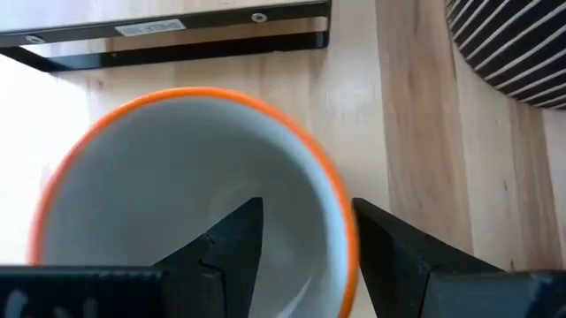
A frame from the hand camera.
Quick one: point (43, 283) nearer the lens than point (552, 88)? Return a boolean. True
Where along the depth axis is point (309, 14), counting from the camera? ~0.145 m.
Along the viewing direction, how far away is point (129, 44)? ~0.190 m.
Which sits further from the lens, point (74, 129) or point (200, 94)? Point (74, 129).
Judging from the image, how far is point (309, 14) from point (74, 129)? ~0.176 m.
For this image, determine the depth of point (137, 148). ~0.099 m.
